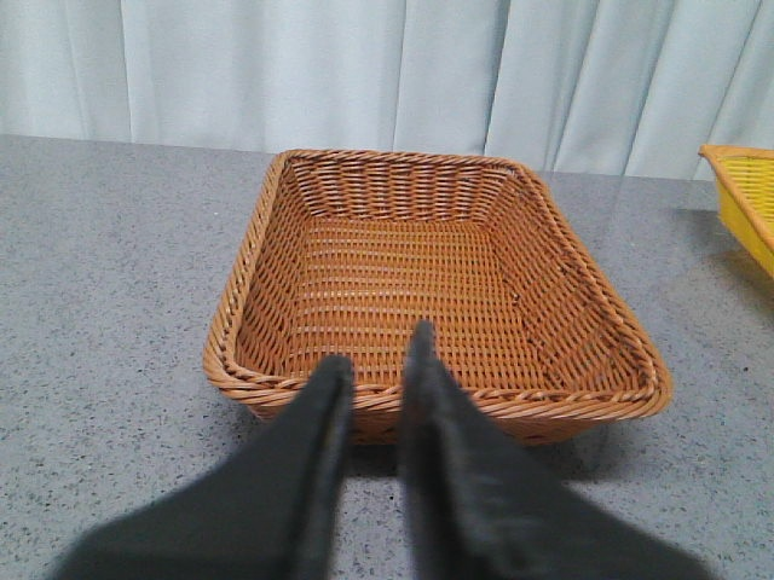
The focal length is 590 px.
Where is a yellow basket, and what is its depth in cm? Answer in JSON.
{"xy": [743, 168], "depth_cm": 60.2}
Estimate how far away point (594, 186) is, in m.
0.73
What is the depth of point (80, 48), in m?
0.66
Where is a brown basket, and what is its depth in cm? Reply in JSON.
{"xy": [367, 242], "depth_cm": 52.6}
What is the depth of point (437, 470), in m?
0.09
